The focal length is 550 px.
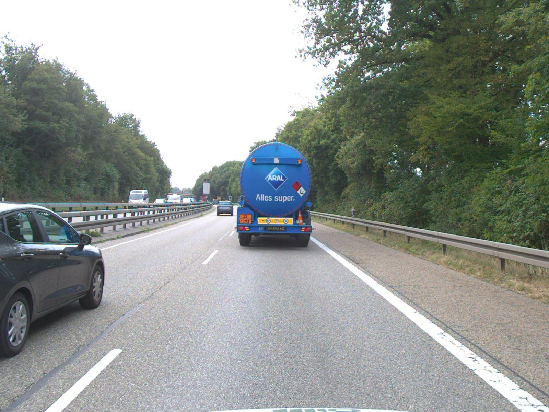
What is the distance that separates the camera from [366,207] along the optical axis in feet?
135

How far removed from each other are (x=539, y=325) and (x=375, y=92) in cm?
2233

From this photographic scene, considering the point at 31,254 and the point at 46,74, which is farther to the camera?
the point at 46,74

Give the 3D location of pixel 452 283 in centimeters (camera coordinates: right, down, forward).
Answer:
(350, 145, 1082)

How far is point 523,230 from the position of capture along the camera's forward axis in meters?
16.0

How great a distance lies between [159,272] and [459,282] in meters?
6.21

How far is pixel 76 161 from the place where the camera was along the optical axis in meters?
79.2

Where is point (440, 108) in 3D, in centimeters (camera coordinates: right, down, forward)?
(641, -358, 2117)

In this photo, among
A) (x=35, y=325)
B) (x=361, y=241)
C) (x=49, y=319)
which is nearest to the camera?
(x=35, y=325)

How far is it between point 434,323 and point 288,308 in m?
2.09

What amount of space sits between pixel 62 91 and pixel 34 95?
2812mm

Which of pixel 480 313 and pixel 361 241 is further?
pixel 361 241

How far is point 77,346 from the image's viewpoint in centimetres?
585

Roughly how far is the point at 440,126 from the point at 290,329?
17.2m

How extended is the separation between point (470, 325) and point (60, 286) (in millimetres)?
5107

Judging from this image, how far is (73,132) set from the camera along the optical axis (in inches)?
2399

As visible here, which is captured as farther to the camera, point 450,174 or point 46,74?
point 46,74

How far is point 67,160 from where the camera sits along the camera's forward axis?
7690 cm

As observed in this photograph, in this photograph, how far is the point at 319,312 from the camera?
25.6 ft

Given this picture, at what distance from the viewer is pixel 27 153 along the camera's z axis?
59162 millimetres

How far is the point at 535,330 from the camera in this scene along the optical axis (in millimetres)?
6808

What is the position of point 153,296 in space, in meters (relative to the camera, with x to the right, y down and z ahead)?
(-1.92, 1.38, 8.89)

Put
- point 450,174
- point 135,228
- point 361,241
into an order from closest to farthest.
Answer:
point 361,241 → point 450,174 → point 135,228
